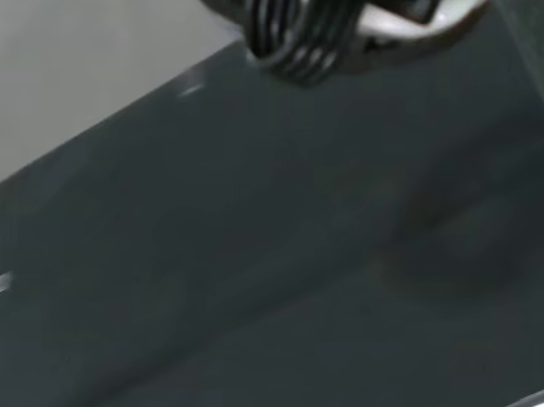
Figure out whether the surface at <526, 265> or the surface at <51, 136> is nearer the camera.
the surface at <526, 265>
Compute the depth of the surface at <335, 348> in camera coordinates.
20.6 inches
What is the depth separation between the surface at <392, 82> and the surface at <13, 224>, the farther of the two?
6.8 inches
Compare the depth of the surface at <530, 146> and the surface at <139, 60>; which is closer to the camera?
the surface at <530, 146>
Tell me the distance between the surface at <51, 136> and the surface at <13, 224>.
22.2 inches
